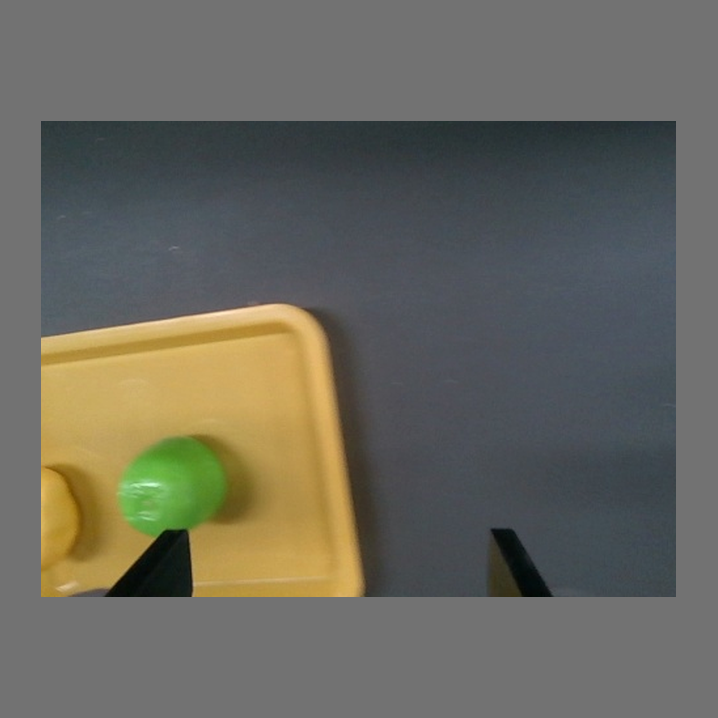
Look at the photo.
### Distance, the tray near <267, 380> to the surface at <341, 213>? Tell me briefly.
roughly 5.6 in

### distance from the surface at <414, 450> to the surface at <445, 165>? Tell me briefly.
Roughly 8.6 in.

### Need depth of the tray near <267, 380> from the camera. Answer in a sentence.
The tray near <267, 380> sits about 16.1 in away.

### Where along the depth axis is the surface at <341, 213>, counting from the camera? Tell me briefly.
Looks like 15.3 in.

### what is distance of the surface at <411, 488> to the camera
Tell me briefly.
Roughly 16.1 in from the viewpoint.

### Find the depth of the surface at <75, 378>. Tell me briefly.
Somewhere near 17.1 in.

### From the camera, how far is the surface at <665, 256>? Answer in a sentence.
I'd estimate 14.3 in.

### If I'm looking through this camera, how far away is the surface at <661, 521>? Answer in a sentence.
It's 15.1 in away.

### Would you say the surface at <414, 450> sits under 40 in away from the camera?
Yes.

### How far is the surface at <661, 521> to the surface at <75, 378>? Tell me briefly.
About 19.4 in.

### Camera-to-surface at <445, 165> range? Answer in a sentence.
I'd estimate 14.8 in.

